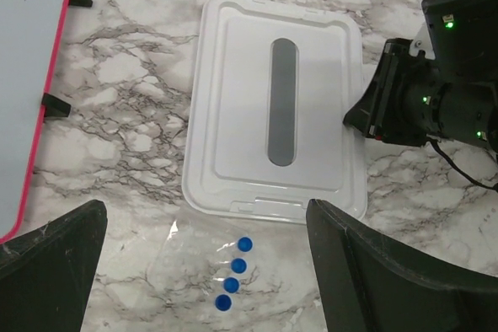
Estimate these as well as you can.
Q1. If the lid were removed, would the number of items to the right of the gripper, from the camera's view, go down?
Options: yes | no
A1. yes

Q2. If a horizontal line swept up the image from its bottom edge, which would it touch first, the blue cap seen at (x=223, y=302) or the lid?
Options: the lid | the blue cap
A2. the blue cap

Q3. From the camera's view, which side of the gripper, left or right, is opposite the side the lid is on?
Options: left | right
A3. left

